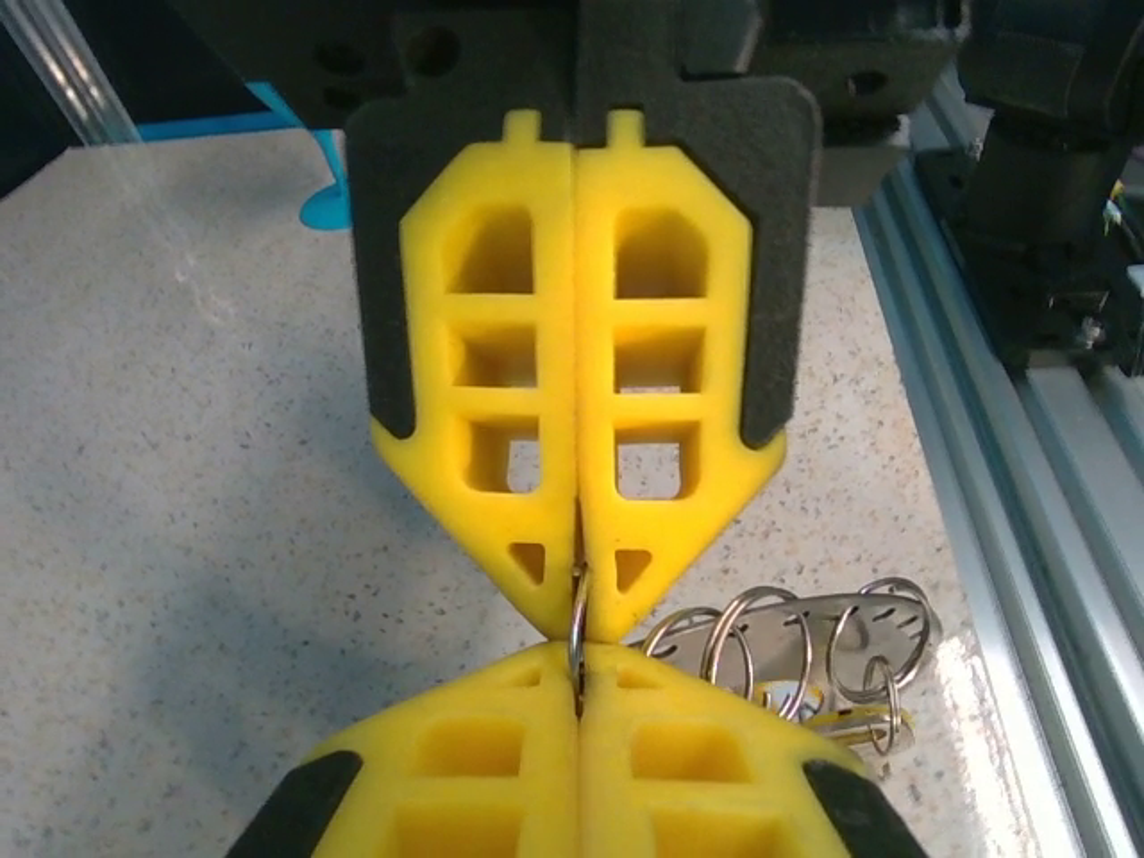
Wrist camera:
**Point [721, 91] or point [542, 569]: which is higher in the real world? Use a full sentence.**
Of point [721, 91] and point [542, 569], point [721, 91] is higher.

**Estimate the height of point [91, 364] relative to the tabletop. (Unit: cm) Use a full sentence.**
Measured up from the tabletop, point [91, 364] is at 0.0 cm.

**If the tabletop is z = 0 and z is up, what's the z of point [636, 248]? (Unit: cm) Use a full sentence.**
Measured up from the tabletop, point [636, 248] is at 19.2 cm.

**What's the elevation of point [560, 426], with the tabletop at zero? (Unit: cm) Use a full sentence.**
Point [560, 426] is 17.9 cm above the tabletop.

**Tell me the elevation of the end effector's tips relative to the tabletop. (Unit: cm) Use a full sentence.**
To bring its tips level with the tabletop, the hand must descend 14.7 cm.

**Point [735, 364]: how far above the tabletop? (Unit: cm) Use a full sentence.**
Point [735, 364] is 18.4 cm above the tabletop.

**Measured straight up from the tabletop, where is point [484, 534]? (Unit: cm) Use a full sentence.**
Measured up from the tabletop, point [484, 534] is at 16.8 cm.

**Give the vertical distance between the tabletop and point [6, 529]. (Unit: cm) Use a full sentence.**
Point [6, 529] is 0.0 cm above the tabletop.

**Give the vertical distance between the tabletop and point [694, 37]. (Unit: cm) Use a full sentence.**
Relative to the tabletop, the height of point [694, 37] is 21.2 cm.

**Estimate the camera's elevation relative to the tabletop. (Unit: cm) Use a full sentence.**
The camera is 23.8 cm above the tabletop.

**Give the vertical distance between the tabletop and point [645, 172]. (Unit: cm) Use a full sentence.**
Point [645, 172] is 20.2 cm above the tabletop.

